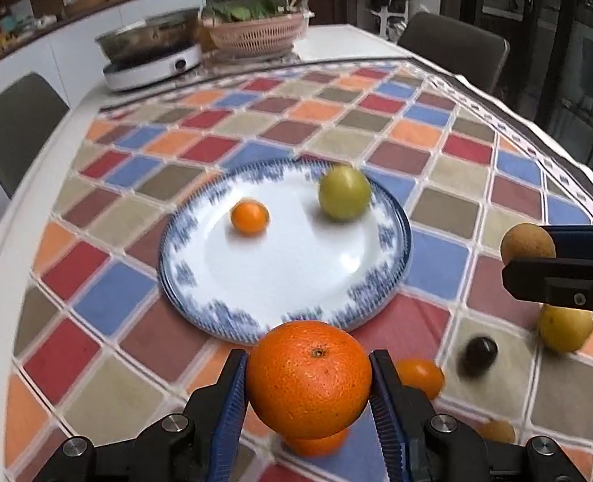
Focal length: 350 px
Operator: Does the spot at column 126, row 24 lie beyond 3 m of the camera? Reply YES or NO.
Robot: NO.
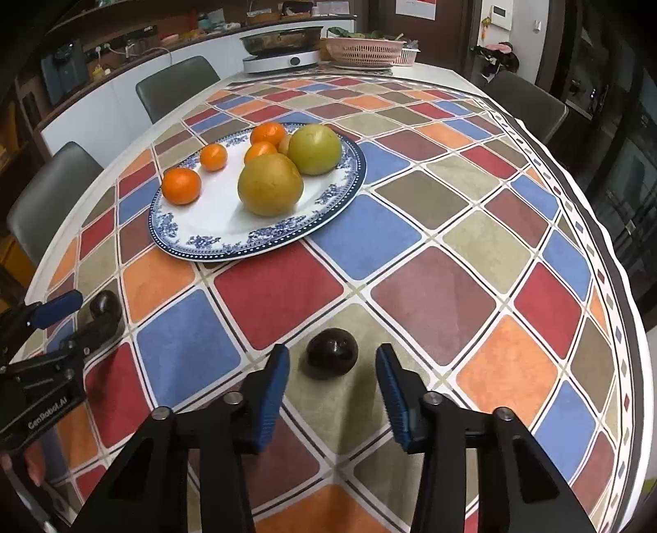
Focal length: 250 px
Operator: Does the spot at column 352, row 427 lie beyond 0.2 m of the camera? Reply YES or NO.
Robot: NO.
